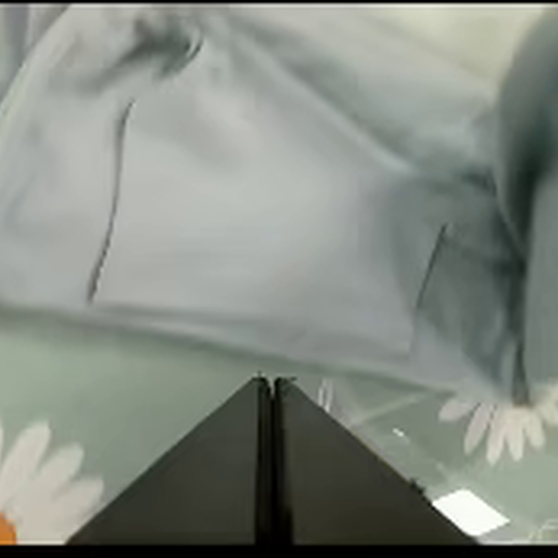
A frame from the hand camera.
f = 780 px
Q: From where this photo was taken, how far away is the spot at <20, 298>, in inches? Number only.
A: 13.0
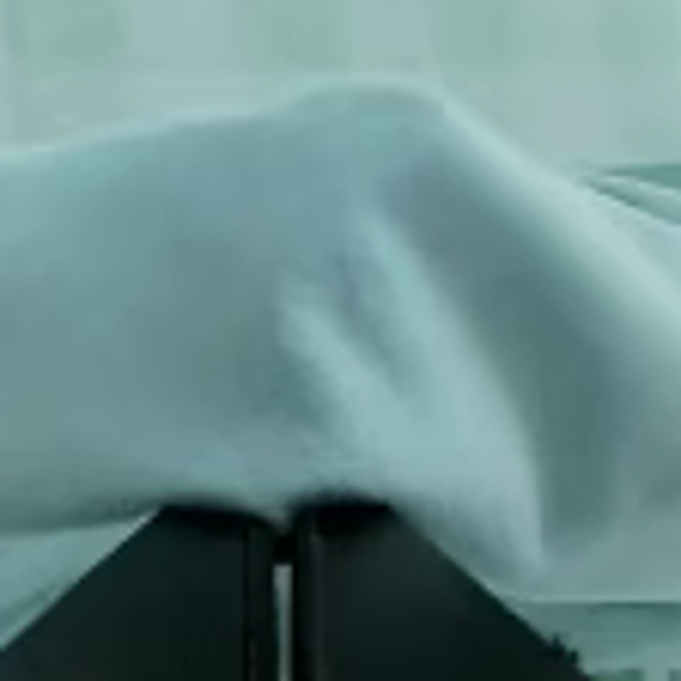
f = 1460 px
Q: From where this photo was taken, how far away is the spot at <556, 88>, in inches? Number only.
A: 20.3
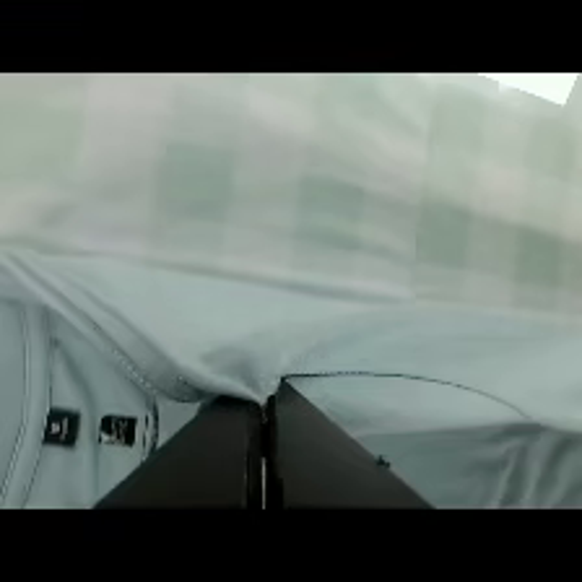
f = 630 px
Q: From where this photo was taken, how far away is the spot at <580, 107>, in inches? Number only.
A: 16.4
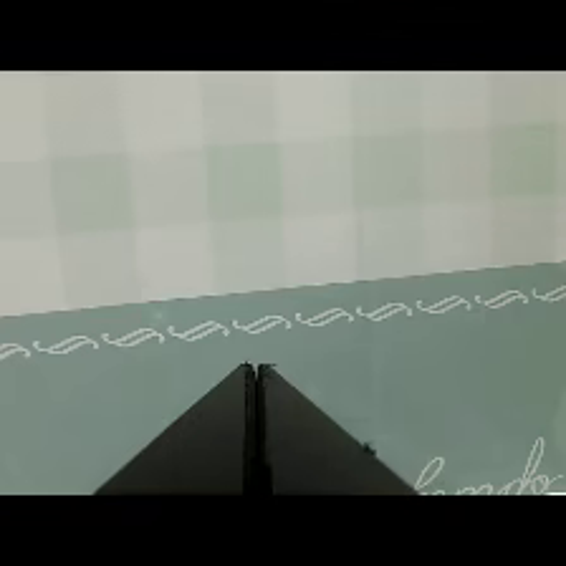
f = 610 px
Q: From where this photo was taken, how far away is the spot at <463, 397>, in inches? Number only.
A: 14.0
